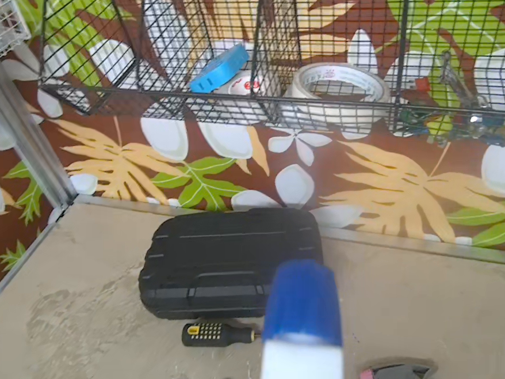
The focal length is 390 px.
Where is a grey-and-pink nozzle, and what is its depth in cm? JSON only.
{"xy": [400, 378], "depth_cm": 44.8}
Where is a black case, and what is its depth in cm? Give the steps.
Pixel: (215, 256)
Edge pixels: (227, 213), (233, 317)
Size in the image = sqrt((233 - 227)^2 + (317 - 213)^2) = 104 px
Physical size: about 14.1 cm
Distance = focal length * physical size / size in the image = 390 * 14.1 / 104 = 52.9 cm
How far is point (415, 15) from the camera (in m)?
0.407
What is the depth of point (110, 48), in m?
0.534
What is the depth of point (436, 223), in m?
0.597
